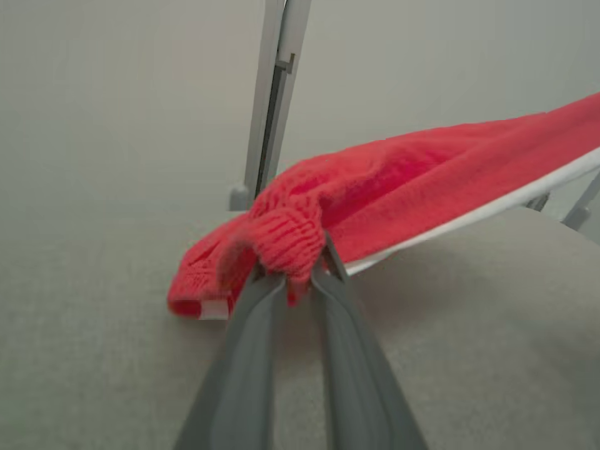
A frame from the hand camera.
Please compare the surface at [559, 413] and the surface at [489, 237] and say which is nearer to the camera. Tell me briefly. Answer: Should be the surface at [559, 413].
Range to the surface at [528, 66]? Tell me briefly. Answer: Close to 68.9 centimeters.
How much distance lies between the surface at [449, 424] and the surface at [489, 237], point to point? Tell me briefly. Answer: Looks like 27.9 centimeters.
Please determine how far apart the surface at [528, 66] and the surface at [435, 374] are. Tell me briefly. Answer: Roughly 81.4 centimeters in a straight line.
